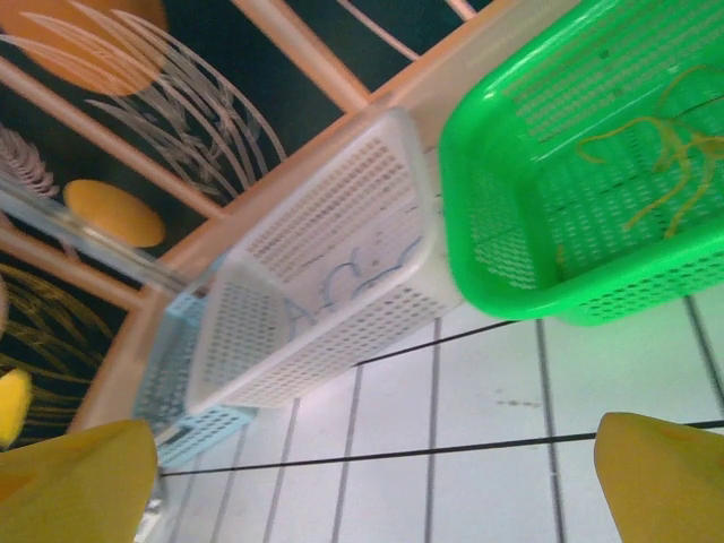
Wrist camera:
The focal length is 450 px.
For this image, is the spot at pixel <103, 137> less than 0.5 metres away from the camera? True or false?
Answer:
false
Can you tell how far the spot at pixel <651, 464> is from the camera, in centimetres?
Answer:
roughly 7.5 centimetres
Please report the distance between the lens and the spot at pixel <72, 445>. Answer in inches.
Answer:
roughly 3.1 inches
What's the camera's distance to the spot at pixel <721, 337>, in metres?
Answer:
roughly 0.263 metres
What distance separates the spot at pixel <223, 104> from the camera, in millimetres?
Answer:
roughly 596 millimetres
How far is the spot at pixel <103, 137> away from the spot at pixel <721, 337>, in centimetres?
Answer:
roughly 77.2 centimetres
